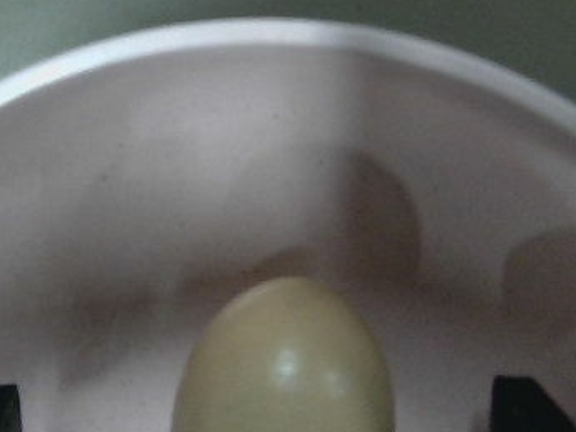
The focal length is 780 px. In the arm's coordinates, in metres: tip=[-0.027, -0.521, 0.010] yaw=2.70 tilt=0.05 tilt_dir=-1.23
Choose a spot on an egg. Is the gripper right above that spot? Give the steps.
Egg: pixel (282, 404)
Where the gripper would land: (250, 403)
Error right in the picture ≈ 0.005 m
Error up in the picture ≈ 0.008 m
Picture right, in the arm's axes = (cos(yaw), sin(yaw)) = (cos(2.70), sin(2.70)) = (-0.904, 0.427)
Picture up, in the arm's axes = (-sin(yaw), cos(yaw)) = (-0.427, -0.904)
Move = error right * picture right + error up * picture up = 0.005 * (-0.904, 0.427) + 0.008 * (-0.427, -0.904) = (-0.008, -0.005) m
Goal = tip + move = (-0.027, -0.521) + (-0.008, -0.005) = (-0.035, -0.526) m
Length of the move = sqrt((-0.008)^2 + (-0.005)^2) = 0.009 m
Lined up (within 0.02 m)? 0.009 < 0.02, so yes
